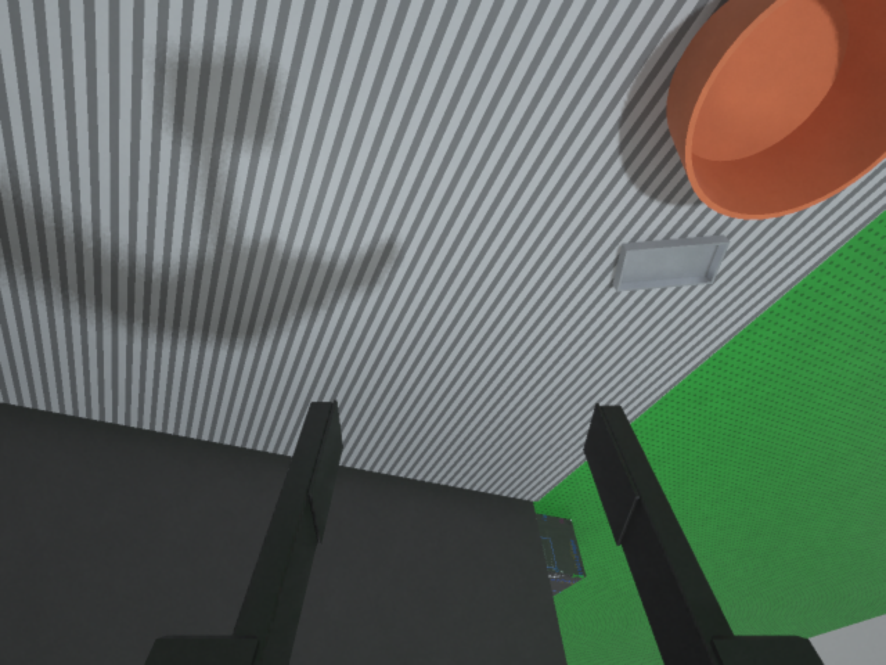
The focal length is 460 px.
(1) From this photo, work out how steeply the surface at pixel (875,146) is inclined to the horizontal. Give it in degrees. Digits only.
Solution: 78
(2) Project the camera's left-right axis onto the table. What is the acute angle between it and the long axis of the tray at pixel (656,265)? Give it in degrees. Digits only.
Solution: 4
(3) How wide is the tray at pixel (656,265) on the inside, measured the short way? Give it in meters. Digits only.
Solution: 0.03
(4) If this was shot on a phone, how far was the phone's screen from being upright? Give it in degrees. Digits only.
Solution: 47
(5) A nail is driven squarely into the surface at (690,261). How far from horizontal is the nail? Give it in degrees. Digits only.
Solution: 90
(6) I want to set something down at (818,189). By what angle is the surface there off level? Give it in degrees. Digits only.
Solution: 77
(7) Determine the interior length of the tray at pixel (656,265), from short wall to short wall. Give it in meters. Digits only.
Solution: 0.07
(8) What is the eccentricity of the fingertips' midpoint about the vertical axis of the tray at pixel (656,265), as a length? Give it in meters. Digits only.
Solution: 0.20
